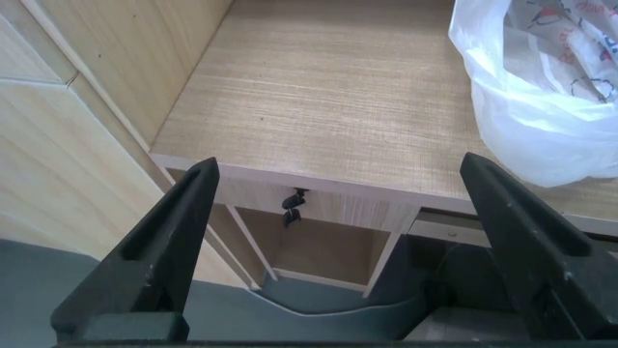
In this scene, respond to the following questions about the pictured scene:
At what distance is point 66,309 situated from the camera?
0.223 feet

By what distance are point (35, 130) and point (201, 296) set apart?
67.7cm

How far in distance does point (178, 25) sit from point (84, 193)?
26.0 cm

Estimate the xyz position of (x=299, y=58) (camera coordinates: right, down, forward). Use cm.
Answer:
(-0.5, -15.0, 39.1)

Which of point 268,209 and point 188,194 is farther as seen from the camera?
point 268,209

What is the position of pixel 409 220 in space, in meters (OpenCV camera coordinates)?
(0.126, 0.050, 0.373)

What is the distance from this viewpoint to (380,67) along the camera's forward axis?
376 millimetres

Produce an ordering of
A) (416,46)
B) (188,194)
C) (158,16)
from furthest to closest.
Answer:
(416,46), (158,16), (188,194)

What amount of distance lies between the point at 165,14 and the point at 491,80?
317 mm

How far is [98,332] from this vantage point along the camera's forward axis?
62 millimetres

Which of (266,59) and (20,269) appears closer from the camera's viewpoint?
(266,59)

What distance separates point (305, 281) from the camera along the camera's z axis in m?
0.867

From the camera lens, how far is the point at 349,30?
16.38 inches

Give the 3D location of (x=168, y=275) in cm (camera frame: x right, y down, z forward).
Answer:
(-3.6, 2.6, 8.4)

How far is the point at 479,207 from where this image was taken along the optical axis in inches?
4.46

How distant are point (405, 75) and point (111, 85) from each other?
30.3 centimetres

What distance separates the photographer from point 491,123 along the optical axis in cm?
26.0

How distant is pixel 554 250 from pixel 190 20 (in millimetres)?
406

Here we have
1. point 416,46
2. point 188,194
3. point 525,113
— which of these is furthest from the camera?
point 416,46

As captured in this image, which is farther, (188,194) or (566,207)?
(566,207)

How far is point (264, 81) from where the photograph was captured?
372mm

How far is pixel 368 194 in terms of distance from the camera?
31.0 cm

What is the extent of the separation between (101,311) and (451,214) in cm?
36.9
